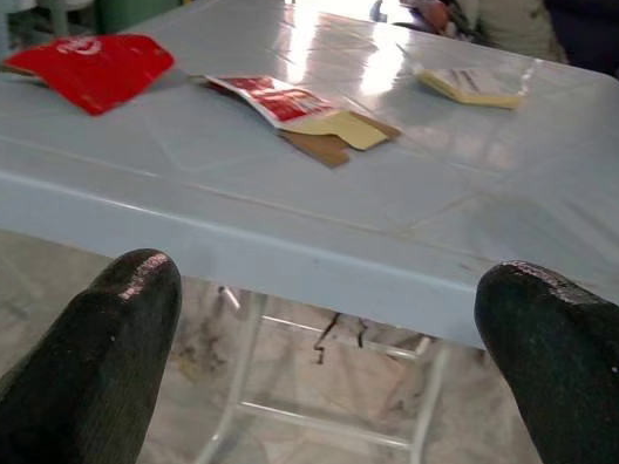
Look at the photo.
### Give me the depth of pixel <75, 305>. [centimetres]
approx. 7.4 cm

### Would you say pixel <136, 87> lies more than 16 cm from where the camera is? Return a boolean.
true

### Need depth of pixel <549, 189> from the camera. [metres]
approx. 0.418 m

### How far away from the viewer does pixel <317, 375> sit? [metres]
approx. 1.094 m

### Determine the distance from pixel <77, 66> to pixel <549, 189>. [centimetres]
approx. 39.7 cm

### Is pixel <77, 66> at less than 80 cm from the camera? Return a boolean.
true

